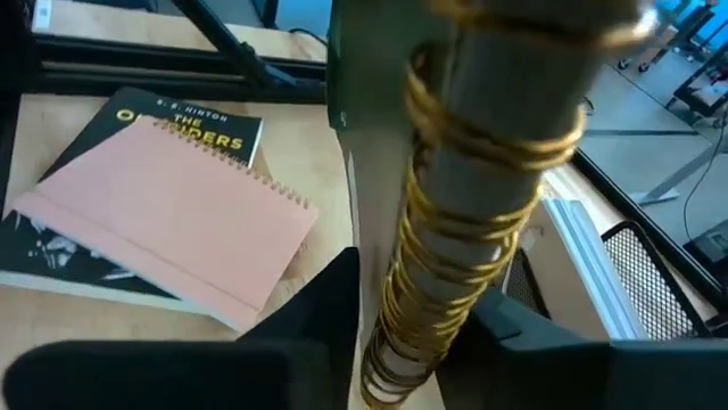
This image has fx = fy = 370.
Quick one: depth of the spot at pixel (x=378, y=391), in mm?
80 mm
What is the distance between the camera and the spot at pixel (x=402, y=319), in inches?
2.5 in
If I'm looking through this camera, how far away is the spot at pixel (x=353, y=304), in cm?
7.8 cm
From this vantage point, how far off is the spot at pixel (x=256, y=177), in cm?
33.2 cm
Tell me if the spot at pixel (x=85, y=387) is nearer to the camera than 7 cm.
Yes
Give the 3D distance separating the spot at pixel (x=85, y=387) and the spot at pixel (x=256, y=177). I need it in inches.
12.1 in
